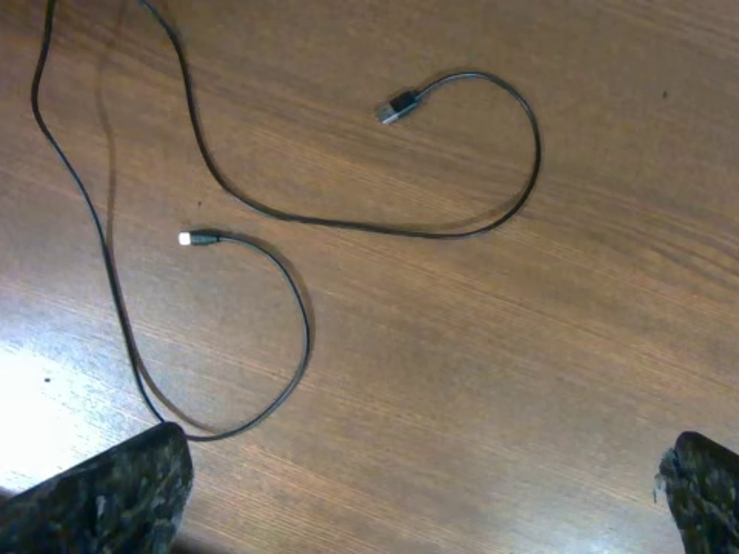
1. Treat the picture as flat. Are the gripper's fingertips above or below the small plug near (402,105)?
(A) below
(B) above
A
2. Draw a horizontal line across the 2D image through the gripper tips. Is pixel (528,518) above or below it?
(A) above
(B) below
B
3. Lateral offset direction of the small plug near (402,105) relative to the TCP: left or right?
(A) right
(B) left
B
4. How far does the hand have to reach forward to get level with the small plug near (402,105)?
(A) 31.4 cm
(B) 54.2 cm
A
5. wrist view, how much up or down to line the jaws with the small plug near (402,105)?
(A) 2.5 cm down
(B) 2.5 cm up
B
